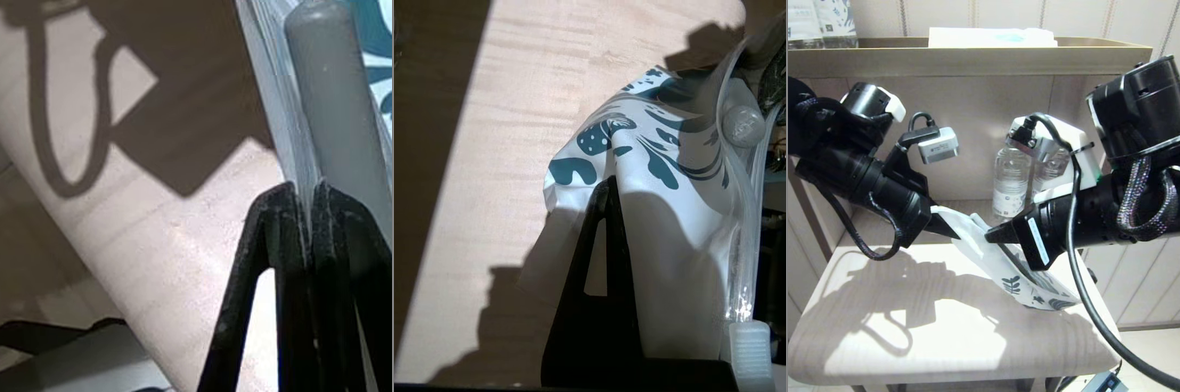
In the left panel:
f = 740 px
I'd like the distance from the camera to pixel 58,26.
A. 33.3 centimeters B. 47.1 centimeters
A
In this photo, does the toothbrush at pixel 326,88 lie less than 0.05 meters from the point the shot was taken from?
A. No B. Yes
A
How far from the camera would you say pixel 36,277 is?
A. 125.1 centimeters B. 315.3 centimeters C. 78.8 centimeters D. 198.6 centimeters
A
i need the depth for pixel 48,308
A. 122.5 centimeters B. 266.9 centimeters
A
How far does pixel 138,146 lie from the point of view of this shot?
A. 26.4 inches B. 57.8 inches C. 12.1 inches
C
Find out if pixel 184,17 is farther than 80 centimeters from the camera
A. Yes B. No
B
